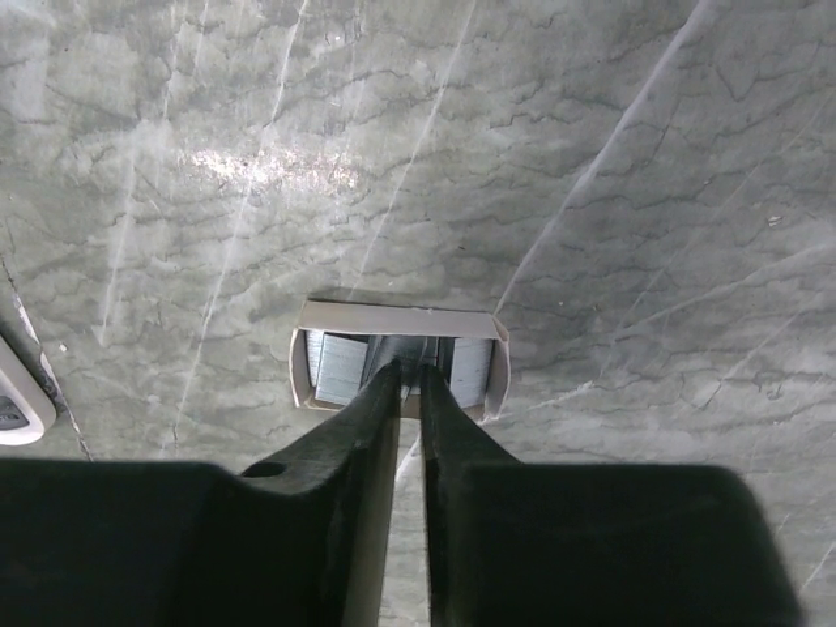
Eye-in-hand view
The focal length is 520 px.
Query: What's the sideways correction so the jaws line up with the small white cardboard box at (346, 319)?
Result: About 1.8 cm left, I think.
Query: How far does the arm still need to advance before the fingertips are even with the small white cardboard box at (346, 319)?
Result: About 1.0 cm.
